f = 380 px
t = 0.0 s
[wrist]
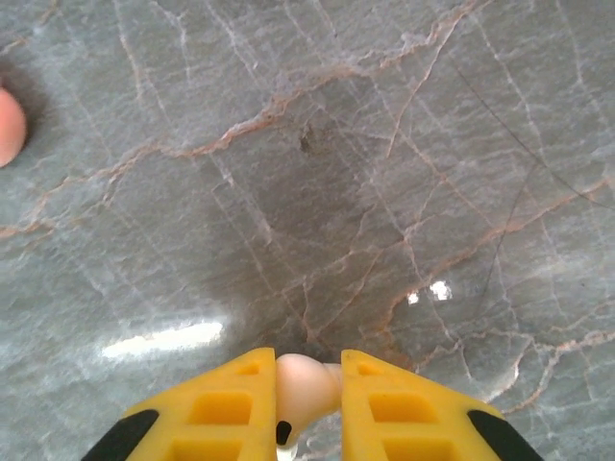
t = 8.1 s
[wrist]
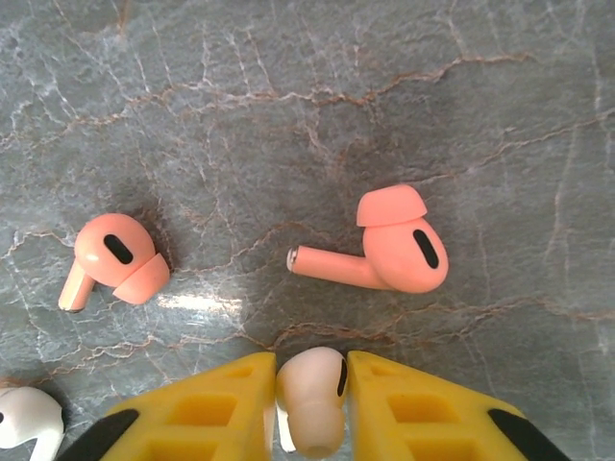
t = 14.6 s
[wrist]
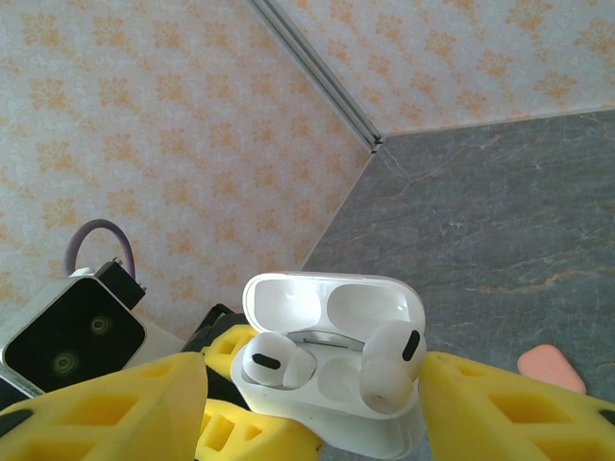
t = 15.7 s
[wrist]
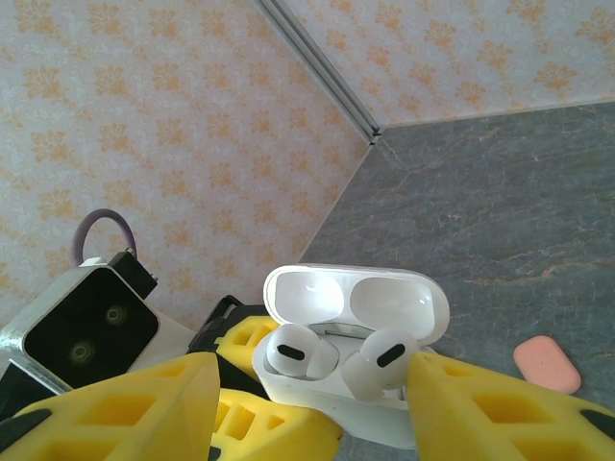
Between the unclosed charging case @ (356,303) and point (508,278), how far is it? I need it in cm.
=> Roughly 42.1 centimeters.
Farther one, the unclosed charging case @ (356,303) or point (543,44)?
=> Point (543,44).
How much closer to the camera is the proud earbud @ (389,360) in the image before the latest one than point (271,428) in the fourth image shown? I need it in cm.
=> 2.1 centimeters.
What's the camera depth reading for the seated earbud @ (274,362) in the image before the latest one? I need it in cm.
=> Roughly 11.2 centimeters.
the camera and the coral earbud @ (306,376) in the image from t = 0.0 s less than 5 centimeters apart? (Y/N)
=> N.
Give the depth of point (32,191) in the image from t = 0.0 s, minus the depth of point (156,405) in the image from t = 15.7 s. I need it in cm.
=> 2.1 centimeters.
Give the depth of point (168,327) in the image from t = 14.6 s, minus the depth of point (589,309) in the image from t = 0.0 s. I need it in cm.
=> 63.3 centimeters.
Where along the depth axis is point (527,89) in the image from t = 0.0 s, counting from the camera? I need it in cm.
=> Roughly 8.1 centimeters.
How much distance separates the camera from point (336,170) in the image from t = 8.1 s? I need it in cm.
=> Roughly 8.0 centimeters.
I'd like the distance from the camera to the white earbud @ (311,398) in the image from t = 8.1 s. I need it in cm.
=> Roughly 8.2 centimeters.
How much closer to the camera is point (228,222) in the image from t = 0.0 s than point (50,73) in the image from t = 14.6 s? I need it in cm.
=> 49.4 centimeters.
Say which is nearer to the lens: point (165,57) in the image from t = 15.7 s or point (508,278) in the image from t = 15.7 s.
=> Point (508,278) in the image from t = 15.7 s.
